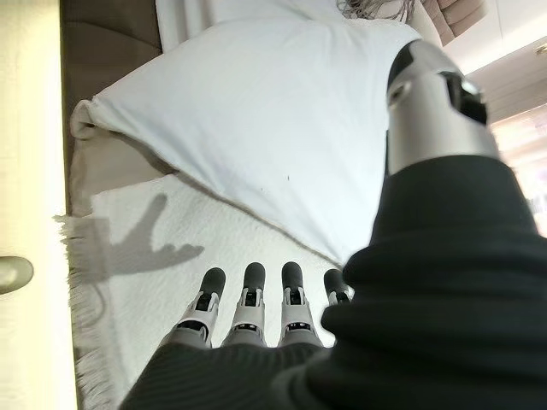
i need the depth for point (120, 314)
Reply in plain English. Estimated at 13.3 inches.
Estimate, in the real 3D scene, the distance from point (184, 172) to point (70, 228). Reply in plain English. Somewhere around 7.1 inches.
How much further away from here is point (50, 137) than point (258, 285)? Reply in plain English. Roughly 17.0 inches farther from the camera.
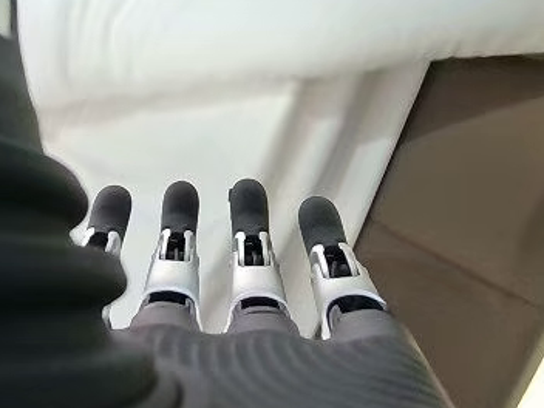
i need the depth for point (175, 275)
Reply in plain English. Estimated at 5.4 inches.
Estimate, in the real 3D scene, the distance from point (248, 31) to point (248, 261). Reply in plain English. Somewhere around 12.5 inches.
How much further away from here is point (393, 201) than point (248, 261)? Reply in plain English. Roughly 15.6 inches farther from the camera.
